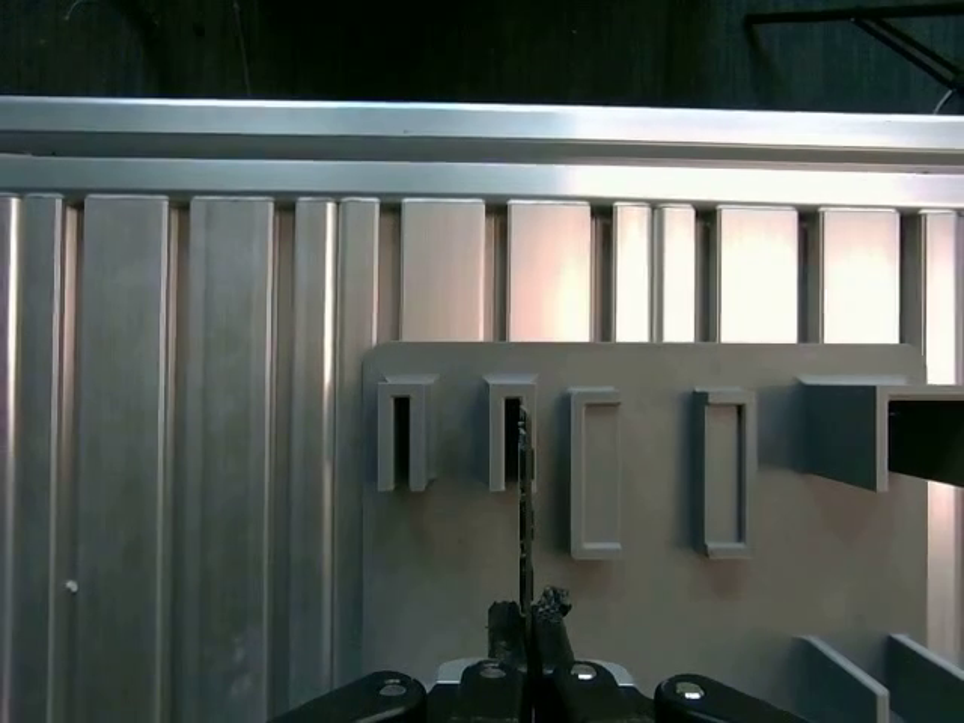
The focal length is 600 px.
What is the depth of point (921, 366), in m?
0.22
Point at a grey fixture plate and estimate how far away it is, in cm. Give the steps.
Location: (832, 565)
Endpoints: (363, 524), (925, 527)
Size in the image = √((925 - 363)² + (527 - 524)²) = 562 px
Real size ≈ 20.7 cm
Distance from the camera = focal length × real size / size in the image = 600 × 20.7 / 562 = 22.1 cm
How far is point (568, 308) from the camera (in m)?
0.22
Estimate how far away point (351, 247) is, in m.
0.22
